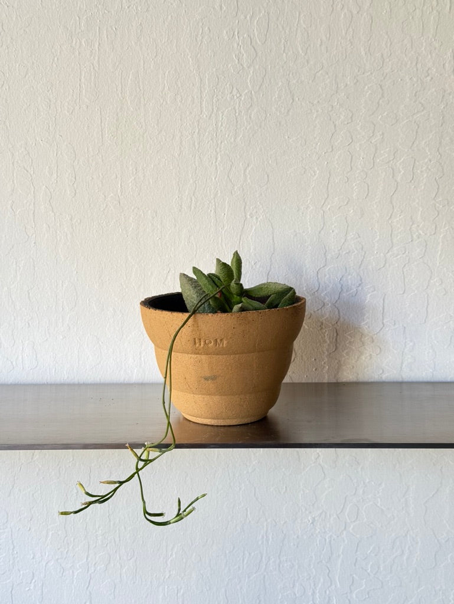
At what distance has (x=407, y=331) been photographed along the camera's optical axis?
0.62 metres

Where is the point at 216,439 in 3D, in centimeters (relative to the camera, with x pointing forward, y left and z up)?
(48, 1, -11)

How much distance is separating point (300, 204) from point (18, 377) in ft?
1.13

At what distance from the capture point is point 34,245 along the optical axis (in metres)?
0.62

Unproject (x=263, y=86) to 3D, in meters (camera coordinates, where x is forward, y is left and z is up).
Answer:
(0.59, -0.04, 0.21)

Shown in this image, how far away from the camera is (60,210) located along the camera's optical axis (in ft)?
2.01

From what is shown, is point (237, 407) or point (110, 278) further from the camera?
point (110, 278)

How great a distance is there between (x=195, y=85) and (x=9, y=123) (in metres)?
0.19

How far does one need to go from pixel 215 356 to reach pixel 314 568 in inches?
12.3

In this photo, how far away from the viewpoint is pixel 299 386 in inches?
24.6

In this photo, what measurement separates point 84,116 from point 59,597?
0.51 metres

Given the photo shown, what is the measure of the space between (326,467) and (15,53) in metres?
0.53

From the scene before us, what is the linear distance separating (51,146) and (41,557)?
0.44 meters

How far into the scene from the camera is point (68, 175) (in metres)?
0.61

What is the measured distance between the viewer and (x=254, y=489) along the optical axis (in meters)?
0.65

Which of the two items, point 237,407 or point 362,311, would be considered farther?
point 362,311

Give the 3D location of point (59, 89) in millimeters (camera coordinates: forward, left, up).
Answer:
(596, 165, 210)

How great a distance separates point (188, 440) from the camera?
48cm

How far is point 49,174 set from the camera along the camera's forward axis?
23.9 inches

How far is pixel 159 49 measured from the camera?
588 mm
